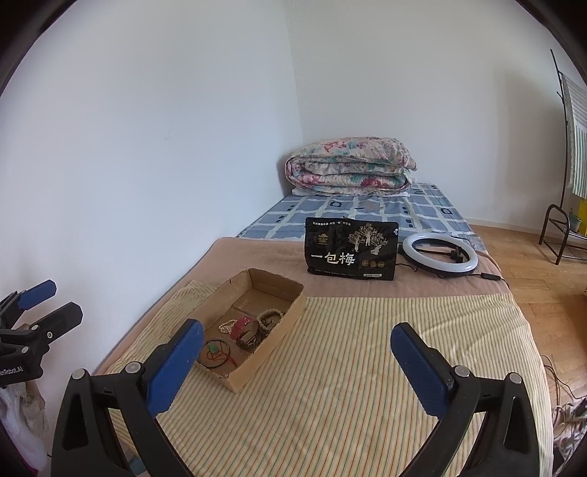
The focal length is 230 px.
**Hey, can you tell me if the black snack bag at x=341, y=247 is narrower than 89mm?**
No

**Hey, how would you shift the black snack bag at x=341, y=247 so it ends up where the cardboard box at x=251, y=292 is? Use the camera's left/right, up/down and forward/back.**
Left 223mm / down 111mm / back 6mm

